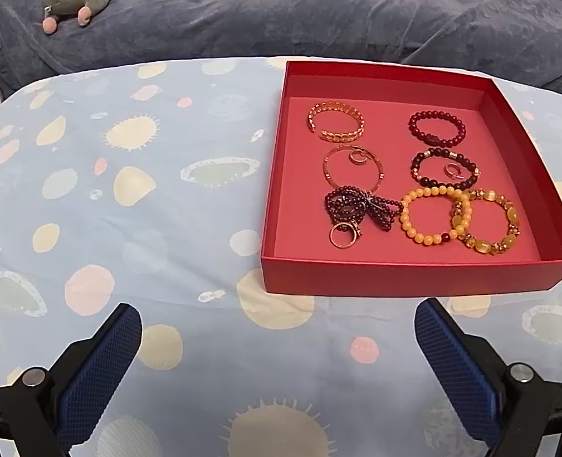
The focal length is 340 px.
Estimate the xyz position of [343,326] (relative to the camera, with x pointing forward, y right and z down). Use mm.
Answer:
(225, 42, 67)

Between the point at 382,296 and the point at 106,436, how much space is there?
21.7 centimetres

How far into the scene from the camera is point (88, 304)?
0.772 ft

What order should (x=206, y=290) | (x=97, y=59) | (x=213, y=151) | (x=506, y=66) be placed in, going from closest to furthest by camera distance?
(x=206, y=290)
(x=213, y=151)
(x=506, y=66)
(x=97, y=59)

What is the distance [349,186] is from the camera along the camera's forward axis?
0.921 feet

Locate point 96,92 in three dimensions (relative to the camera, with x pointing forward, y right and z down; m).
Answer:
(0.412, -0.265, -0.190)

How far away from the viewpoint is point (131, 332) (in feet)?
0.31

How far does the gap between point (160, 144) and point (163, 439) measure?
0.913 ft

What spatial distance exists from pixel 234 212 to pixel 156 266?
0.08m

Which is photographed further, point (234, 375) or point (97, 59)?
point (97, 59)

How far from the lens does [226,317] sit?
0.760 ft

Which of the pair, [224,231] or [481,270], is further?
[224,231]

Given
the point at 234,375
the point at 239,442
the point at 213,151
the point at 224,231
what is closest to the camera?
the point at 239,442

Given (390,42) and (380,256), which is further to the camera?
(390,42)

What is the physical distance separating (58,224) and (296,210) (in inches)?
8.93

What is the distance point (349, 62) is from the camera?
1.082 ft

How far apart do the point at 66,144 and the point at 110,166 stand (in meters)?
0.10

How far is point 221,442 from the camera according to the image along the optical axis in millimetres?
183

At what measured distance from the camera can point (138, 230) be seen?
0.27 metres

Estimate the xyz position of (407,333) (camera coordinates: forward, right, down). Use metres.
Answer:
(0.219, 0.087, 0.074)

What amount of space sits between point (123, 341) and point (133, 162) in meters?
0.27

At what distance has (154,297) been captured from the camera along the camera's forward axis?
24.0 centimetres

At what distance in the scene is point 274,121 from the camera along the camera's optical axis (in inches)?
13.81
